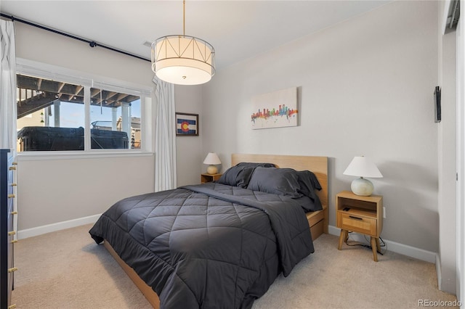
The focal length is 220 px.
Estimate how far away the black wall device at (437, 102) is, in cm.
181.0
